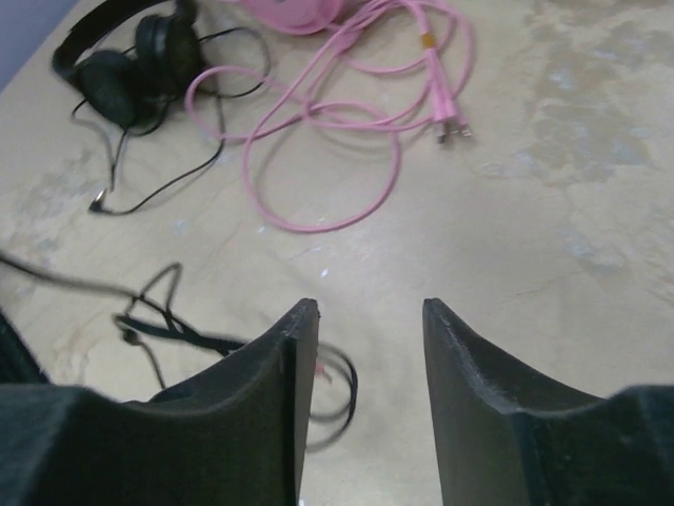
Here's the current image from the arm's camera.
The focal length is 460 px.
Is the loose-cabled black headphones near (125, 84) farther from the left or right edge of the photo? right
When passing the pink ear cup near (312, 20) over to the loose-cabled black headphones near (125, 84), does the object travel leftward in the photo? yes
Without any mirroring error, which side of the gripper does the pink ear cup near (312, 20) show up on in the camera image, right or left? left
